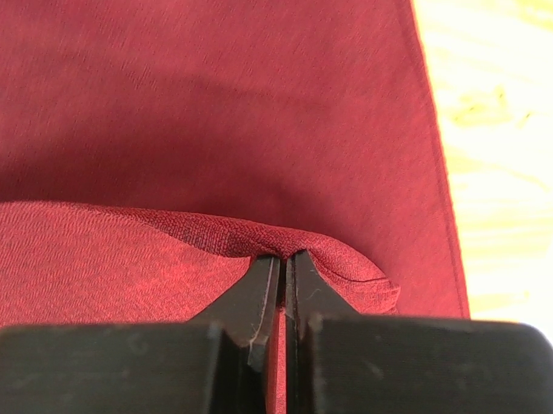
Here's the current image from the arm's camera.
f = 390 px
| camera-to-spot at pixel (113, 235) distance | 18.8 centimeters |
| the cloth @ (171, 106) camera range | 19.6 centimeters |
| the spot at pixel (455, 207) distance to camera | 31.1 centimeters |
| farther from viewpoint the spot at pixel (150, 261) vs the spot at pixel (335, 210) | the spot at pixel (335, 210) |
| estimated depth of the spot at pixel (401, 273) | 31.2 centimeters |
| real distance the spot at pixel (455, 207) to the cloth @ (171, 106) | 23.3 centimeters |
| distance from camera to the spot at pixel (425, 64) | 25.0 centimeters |
